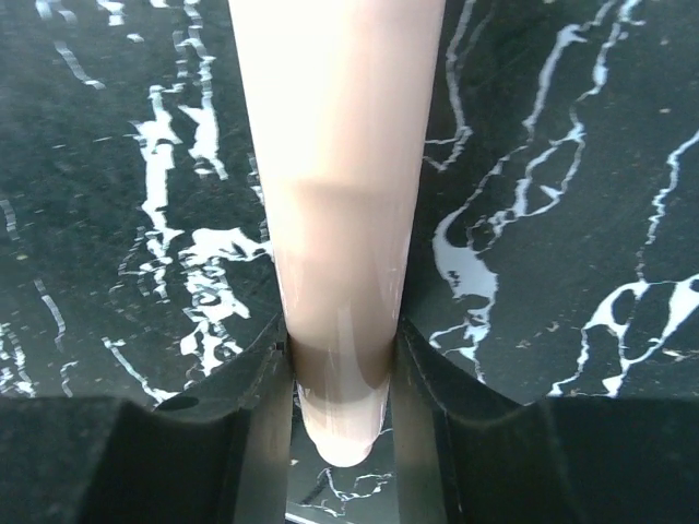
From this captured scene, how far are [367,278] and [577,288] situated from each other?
0.235ft

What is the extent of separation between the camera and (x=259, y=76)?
0.070 m

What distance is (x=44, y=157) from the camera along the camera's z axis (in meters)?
0.138

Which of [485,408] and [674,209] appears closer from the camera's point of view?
[485,408]

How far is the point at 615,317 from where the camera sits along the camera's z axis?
0.431 feet

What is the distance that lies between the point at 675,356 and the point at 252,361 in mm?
133

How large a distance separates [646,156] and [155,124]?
128mm

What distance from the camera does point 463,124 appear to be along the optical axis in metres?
0.104

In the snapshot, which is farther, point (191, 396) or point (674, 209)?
point (674, 209)

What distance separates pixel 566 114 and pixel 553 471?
0.086 metres

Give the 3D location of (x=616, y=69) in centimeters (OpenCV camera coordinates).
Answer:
(5.6, -4.2, 9.0)

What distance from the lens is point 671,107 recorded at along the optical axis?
0.092 metres

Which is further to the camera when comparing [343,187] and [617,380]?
[617,380]

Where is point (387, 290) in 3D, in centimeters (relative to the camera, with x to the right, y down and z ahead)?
(0.9, 0.6, 10.4)

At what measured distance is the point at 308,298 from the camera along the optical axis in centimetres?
10.1

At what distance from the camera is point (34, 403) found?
34 millimetres

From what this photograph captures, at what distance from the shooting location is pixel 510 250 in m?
0.124

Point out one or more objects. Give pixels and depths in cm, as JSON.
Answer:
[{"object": "handle", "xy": [339, 218], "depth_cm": 8.3}]
